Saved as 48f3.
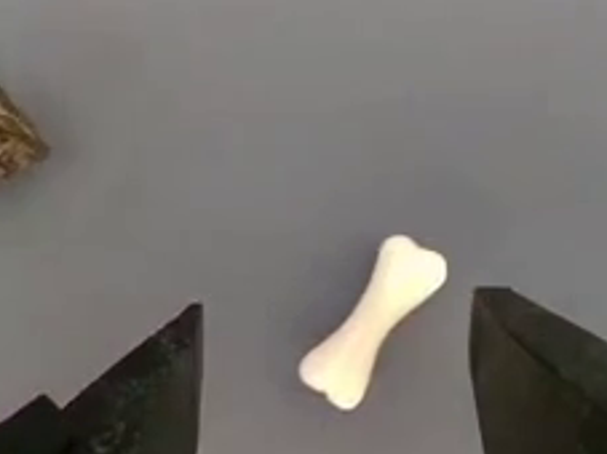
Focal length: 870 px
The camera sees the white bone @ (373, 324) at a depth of twelve centimetres.
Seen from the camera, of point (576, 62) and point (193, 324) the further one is point (576, 62).
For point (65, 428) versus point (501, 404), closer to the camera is point (65, 428).
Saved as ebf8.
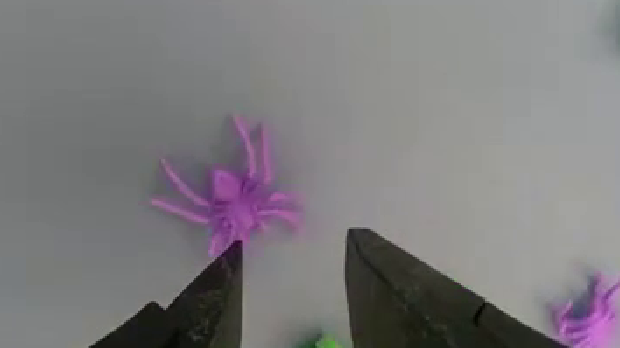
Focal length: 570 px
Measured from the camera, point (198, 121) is twelve centimetres away.
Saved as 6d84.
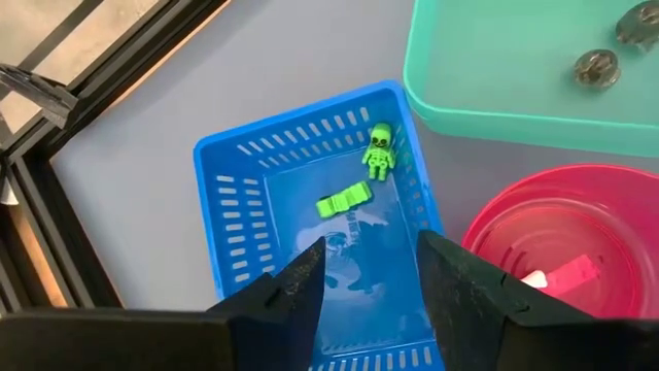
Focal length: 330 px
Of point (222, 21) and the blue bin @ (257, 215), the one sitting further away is point (222, 21).
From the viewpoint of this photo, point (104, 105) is twenty-six centimetres away.
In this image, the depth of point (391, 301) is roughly twenty centimetres.
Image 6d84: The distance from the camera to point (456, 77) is twenty-one centimetres.
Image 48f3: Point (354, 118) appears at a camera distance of twelve centimetres.
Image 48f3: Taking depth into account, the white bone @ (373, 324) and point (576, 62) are four centimetres apart.
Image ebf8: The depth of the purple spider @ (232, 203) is twelve centimetres.
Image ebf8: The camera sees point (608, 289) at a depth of eighteen centimetres.
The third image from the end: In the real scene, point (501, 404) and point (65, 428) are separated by five centimetres, point to point.
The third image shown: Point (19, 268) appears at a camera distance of twenty-six centimetres.
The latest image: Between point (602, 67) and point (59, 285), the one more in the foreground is point (602, 67).
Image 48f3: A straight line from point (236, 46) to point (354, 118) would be two centimetres long.
